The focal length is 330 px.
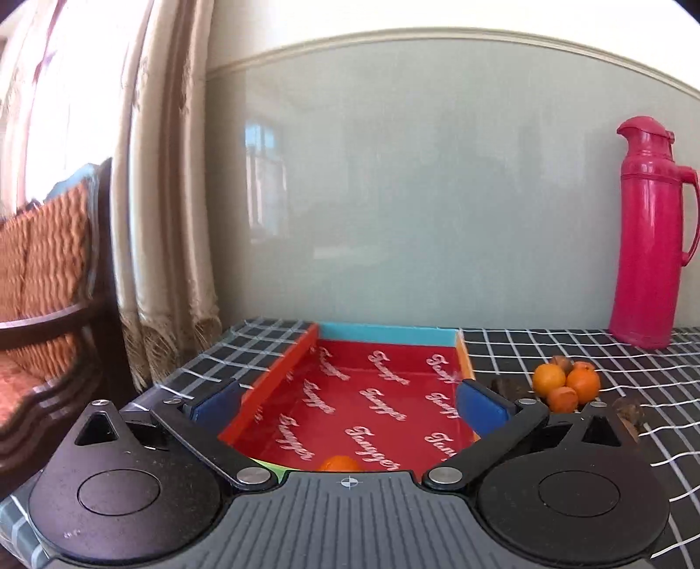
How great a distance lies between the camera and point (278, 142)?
21.99 inches

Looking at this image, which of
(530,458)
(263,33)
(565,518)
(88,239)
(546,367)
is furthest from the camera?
(88,239)

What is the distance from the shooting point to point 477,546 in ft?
0.130

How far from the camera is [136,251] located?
0.496 metres

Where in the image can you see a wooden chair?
(48, 289)

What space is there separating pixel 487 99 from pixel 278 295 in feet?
1.772

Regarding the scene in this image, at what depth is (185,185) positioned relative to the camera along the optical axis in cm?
53.2

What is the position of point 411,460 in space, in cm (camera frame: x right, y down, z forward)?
(4.9, 12.5, 23.3)

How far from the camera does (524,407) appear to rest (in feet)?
0.285

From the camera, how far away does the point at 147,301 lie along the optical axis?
0.517 m

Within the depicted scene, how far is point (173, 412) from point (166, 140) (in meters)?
0.615

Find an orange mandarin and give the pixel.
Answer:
[339, 463]

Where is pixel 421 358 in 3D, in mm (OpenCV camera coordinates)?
(83, 65, 369)

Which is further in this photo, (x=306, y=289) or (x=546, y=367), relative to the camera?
(x=306, y=289)

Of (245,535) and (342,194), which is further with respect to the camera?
(342,194)

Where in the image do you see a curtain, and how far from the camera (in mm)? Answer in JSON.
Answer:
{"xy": [166, 197], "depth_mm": 527}

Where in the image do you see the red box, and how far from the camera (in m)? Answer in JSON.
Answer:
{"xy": [376, 394], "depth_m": 0.333}

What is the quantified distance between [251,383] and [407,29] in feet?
2.119

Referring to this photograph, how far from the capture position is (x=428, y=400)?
318 mm

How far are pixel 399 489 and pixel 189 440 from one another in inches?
2.04

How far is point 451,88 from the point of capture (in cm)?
46.0
